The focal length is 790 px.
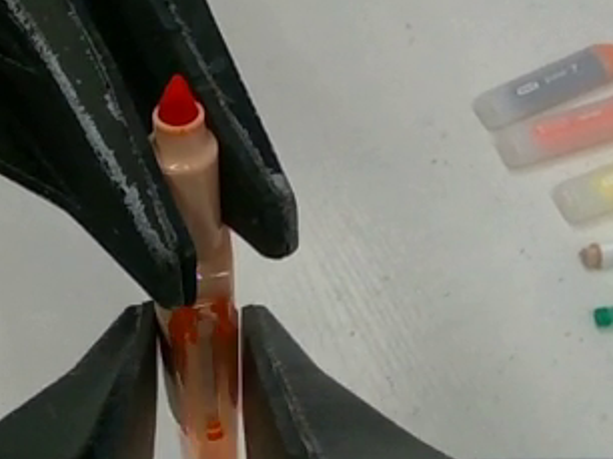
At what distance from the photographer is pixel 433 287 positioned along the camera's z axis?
43.4 cm

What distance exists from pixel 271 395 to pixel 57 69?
0.050m

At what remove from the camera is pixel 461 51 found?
50.0 cm

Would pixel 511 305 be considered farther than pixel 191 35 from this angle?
Yes

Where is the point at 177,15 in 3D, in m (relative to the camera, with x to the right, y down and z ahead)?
(-0.018, -0.030, 0.109)

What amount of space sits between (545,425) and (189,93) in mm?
342

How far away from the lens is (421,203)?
456 mm

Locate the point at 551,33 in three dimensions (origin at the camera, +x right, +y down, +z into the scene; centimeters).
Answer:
(14.9, -12.1, 49.8)

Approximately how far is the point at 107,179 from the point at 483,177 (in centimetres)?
37.8

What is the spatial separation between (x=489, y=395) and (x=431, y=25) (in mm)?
236

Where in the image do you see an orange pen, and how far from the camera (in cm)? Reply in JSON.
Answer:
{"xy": [185, 167], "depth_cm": 10.5}

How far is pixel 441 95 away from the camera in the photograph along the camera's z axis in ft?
1.595

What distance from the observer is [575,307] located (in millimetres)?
423

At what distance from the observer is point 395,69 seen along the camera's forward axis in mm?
498

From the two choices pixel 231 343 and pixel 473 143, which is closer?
pixel 231 343

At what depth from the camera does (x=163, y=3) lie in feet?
0.354

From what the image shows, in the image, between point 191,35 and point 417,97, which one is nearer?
point 191,35

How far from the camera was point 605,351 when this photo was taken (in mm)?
412
